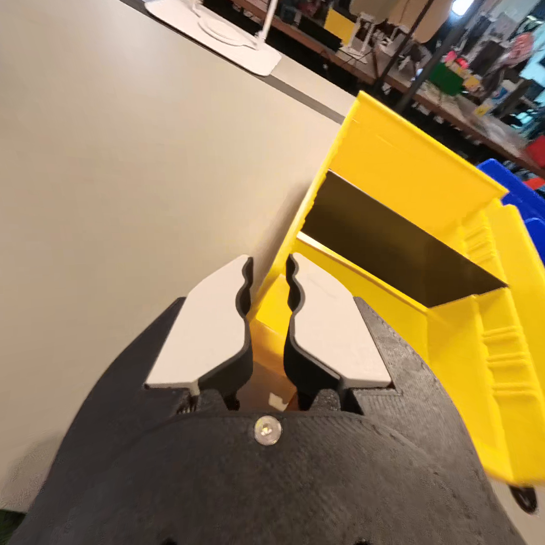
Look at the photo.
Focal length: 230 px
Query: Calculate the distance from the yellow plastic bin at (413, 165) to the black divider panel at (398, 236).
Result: 12.4 cm
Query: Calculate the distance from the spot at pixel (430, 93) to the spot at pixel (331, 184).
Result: 193.8 cm
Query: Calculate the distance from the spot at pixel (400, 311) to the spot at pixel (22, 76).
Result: 45.3 cm
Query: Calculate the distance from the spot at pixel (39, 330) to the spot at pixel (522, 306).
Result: 34.4 cm
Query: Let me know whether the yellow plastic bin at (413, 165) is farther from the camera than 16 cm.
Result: yep
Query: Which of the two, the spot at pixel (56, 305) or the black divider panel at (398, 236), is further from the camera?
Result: the black divider panel at (398, 236)
